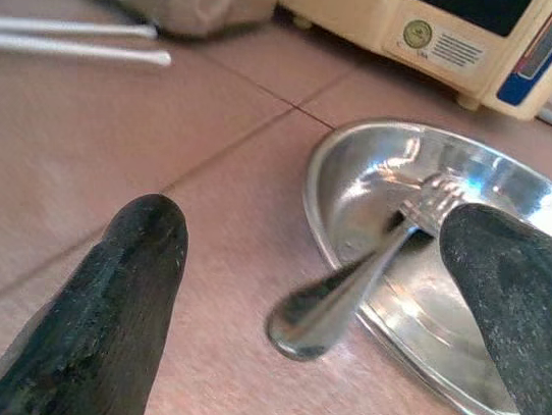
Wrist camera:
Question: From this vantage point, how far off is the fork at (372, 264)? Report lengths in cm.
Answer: 14.2 cm.

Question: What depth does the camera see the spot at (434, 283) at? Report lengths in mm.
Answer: 172 mm.

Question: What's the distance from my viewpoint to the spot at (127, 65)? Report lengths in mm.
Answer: 234 mm.

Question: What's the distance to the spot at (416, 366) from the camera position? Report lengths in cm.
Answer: 12.6 cm.

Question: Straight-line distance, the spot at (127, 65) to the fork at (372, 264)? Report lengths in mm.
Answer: 180 mm.

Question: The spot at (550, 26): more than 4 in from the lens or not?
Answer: Yep.

